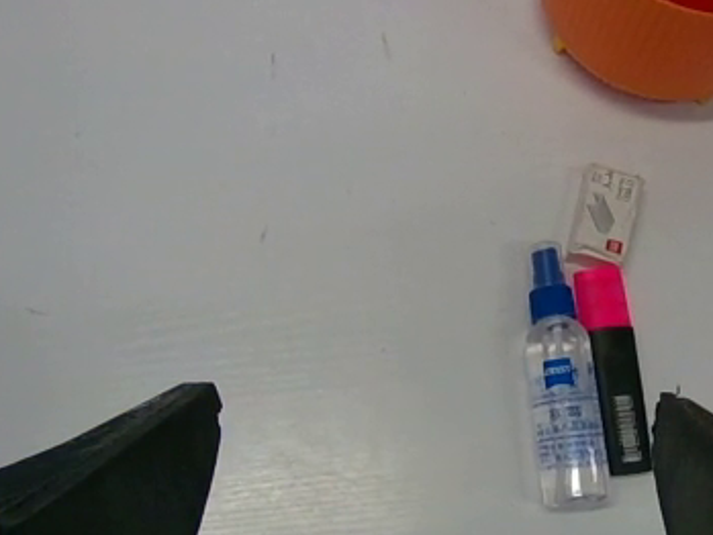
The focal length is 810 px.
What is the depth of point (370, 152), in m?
0.434
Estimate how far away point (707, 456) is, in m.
0.116
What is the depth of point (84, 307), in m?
0.395
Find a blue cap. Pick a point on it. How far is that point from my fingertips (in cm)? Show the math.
Where the fingertips would meet: at (431, 407), depth ≈ 14.9 cm
Blue cap: at (552, 295), depth ≈ 39.7 cm
Ahead = object depth − fingertip depth = 39.7 − 14.9 = 24.8 cm
Right of the fingertips ≈ 5.0 cm
Down from the fingertips ≈ -2.8 cm
Distance = √(ahead² + right² + down²) = √(24.8² + 5.0² + (-2.8)²) = 25.5 cm
